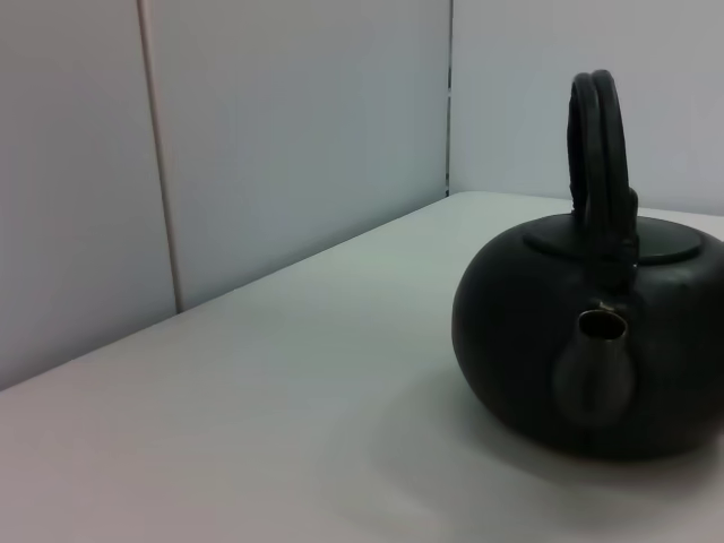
Range to point (347, 72)? Point (347, 72) sits about 22.8 in away.
How far is point (87, 299) from me, looking through this camera? I'd estimate 16.1 in.
For this image, determine the depth of point (311, 448). Approximately 12.1 in.
If I drew a straight line from point (347, 72) to point (37, 313), how long would it be? About 12.7 in apart.
Find the distance between point (391, 372) and the camera. Its depth is about 14.7 in.
Please compute the straight-line distance between point (311, 448) and point (87, 299). About 7.1 in apart.
Which would the camera see as farther away: point (84, 517) or point (37, 313)? Point (37, 313), by depth.
